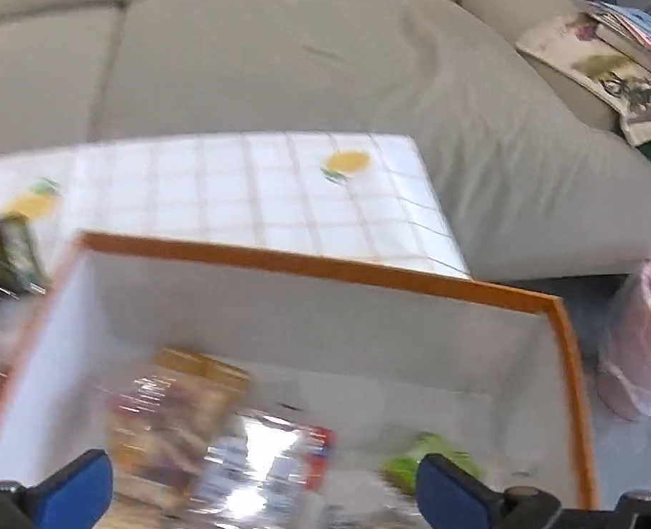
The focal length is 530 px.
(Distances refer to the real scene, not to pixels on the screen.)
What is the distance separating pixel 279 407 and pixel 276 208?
0.738ft

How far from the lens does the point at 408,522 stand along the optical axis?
269 millimetres

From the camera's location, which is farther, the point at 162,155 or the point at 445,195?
the point at 445,195

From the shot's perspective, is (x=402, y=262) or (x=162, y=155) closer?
(x=402, y=262)

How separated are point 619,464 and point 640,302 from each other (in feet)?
0.941

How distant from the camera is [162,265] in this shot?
1.018 ft

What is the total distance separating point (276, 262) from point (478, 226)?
518 millimetres

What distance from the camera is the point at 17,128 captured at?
1.933 ft

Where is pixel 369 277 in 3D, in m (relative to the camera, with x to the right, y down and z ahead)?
(0.025, 0.007, 0.308)

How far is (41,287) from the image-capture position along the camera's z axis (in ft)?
1.318

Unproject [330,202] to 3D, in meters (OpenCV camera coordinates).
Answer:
(0.005, -0.060, 0.523)

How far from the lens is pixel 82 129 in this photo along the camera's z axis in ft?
2.010

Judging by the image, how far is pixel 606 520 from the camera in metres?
0.077

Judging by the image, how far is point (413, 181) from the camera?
58.0 centimetres

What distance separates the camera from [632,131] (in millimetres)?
754

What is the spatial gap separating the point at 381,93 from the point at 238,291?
455 millimetres
